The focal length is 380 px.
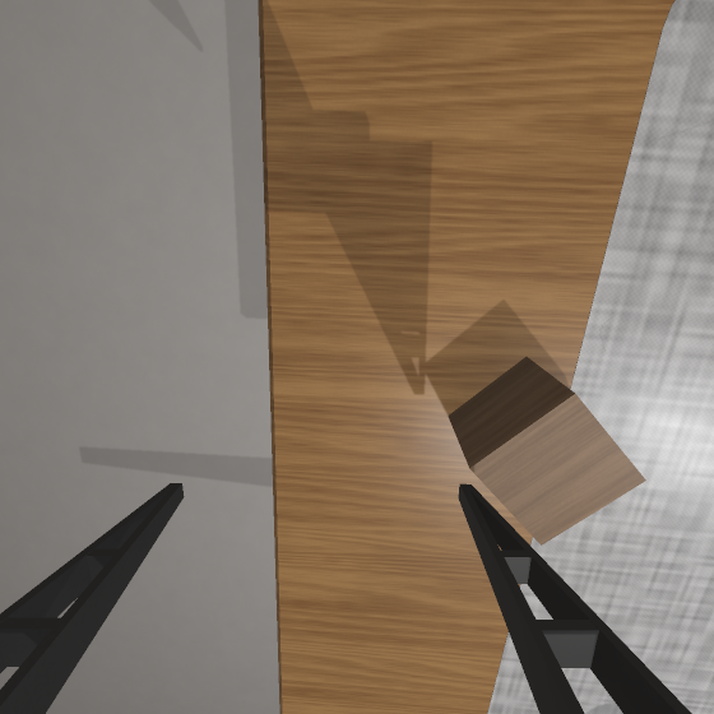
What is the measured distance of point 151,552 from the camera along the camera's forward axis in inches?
46.96

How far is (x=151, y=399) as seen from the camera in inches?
41.07

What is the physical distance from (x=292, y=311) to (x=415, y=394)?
5.5cm

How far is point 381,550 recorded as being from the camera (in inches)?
6.52

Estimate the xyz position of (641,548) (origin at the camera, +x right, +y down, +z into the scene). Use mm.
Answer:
(118, 79, 159)

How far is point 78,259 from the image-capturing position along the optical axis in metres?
0.944

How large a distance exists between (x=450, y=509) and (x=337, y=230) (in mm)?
118

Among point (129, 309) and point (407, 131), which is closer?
point (407, 131)

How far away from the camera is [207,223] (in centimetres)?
90.5

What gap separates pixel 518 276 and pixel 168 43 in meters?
1.025

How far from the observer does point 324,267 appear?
133 millimetres

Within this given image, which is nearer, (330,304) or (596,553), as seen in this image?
(330,304)

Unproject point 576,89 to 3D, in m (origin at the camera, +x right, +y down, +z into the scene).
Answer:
(0.065, -0.080, 0.115)

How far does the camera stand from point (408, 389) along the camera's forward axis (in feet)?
0.473

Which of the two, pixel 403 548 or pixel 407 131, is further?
pixel 403 548

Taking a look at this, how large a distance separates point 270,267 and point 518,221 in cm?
8.4

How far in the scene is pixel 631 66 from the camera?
112 mm

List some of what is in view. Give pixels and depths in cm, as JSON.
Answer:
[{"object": "block", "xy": [541, 450], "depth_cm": 10.9}]
